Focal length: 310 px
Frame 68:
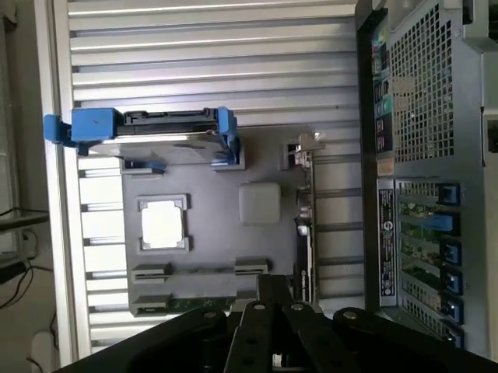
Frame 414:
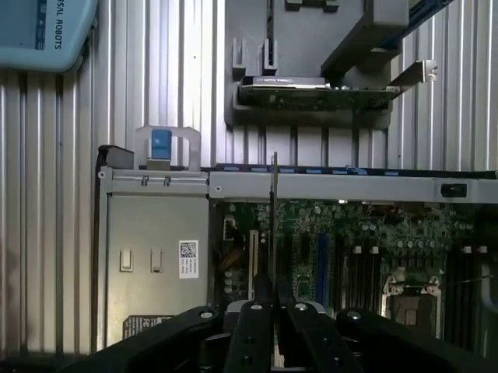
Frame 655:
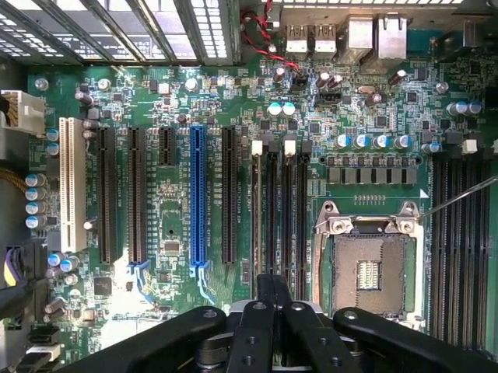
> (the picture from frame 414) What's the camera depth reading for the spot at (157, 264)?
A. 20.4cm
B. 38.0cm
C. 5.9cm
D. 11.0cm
A
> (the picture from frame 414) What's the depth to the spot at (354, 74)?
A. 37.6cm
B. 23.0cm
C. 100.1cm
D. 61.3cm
A
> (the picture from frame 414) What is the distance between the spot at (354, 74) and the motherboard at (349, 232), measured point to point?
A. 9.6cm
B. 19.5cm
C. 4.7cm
B
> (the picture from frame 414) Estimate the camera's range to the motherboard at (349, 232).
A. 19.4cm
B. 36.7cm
B
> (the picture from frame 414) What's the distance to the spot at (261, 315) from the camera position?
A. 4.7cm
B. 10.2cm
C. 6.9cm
B
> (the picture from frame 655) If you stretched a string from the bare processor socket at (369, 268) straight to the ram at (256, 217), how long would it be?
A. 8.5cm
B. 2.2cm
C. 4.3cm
A
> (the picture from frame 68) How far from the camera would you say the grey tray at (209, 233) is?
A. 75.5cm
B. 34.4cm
B
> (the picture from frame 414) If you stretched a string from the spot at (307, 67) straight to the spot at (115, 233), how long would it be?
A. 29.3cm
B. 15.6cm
A
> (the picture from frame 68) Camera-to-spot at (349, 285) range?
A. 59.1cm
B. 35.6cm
B
